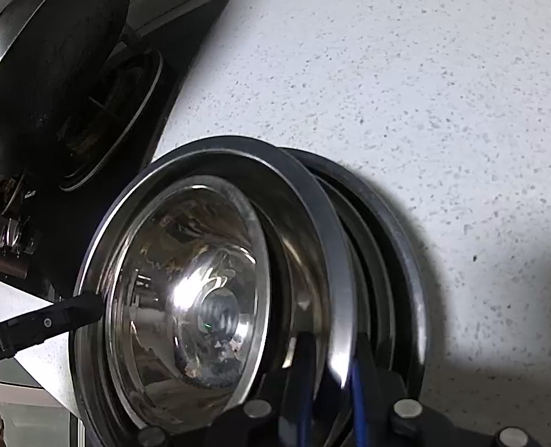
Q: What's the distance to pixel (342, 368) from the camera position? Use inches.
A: 3.9 in
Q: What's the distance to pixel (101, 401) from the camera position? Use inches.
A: 6.6 in
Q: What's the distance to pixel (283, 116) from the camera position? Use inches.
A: 9.1 in
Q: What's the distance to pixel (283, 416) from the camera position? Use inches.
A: 2.9 in
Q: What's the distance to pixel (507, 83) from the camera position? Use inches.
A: 6.2 in
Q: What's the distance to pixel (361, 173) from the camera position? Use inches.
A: 7.2 in
